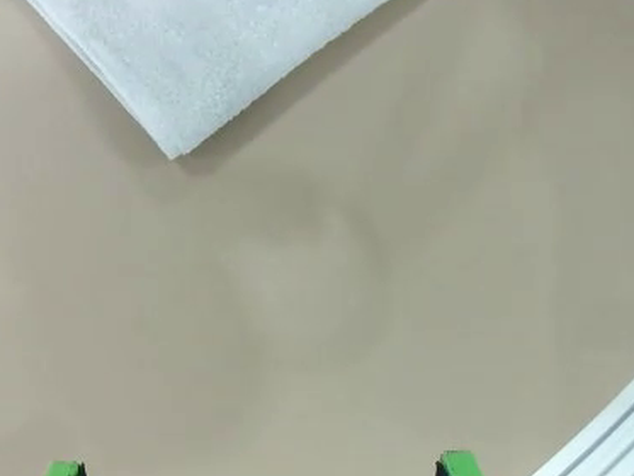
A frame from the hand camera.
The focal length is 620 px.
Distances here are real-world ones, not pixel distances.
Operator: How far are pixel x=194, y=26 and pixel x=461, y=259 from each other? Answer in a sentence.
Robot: distance from pixel x=194, y=26 to pixel x=461, y=259 is roughly 18.0 centimetres
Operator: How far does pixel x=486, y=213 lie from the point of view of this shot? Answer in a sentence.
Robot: The camera's distance to pixel x=486, y=213 comes out to 31.4 centimetres.
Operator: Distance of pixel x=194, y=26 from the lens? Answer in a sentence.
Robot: Along the camera's viewing axis, pixel x=194, y=26 is 29.7 centimetres out.
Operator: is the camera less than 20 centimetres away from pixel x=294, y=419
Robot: nope
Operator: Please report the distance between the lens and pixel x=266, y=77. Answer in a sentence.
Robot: In camera coordinates, pixel x=266, y=77 has a depth of 30.1 centimetres.
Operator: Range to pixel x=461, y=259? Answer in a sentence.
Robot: Looking through the camera, pixel x=461, y=259 is about 31.3 centimetres away.
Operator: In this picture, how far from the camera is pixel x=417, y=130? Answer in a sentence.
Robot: Pixel x=417, y=130 is at a depth of 30.9 centimetres.
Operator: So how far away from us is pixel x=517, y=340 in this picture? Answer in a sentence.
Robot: The range from the camera to pixel x=517, y=340 is 31.7 centimetres.
